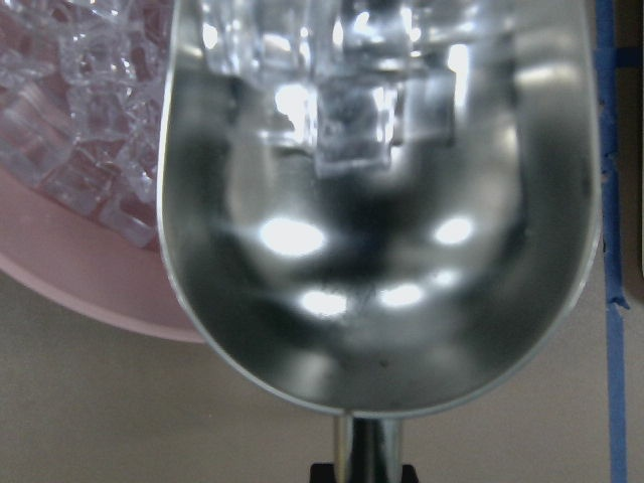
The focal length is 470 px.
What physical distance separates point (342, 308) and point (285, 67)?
69 millimetres

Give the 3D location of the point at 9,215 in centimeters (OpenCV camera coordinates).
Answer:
(-9.6, -0.7, 14.2)

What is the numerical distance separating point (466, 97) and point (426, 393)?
0.079 meters

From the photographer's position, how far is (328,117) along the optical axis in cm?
13.1

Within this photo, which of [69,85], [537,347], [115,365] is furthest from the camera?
[115,365]

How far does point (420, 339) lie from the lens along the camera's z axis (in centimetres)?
12.1

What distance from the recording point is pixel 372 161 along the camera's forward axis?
13.1cm

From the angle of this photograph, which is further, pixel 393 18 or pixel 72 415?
pixel 72 415

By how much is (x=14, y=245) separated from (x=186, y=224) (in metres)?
0.057

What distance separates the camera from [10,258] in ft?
0.431

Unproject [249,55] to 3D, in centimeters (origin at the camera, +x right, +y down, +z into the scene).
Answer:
(-2.0, -5.1, 12.8)

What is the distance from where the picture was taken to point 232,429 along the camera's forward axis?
24.0 cm

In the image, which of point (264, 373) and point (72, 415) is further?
point (72, 415)

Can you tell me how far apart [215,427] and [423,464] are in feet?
0.371

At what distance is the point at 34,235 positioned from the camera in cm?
14.4

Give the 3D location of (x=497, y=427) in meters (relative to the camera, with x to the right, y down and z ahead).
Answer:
(0.096, 0.103, 0.255)

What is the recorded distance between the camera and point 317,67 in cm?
13.1

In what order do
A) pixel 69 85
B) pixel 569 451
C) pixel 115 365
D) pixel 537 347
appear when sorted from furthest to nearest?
pixel 569 451 > pixel 115 365 > pixel 69 85 > pixel 537 347

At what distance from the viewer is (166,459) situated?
0.783 feet

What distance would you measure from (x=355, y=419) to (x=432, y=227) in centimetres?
5.4

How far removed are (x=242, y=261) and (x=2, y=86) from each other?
103mm

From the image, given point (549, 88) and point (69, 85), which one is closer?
point (549, 88)

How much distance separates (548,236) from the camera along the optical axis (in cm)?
11.5
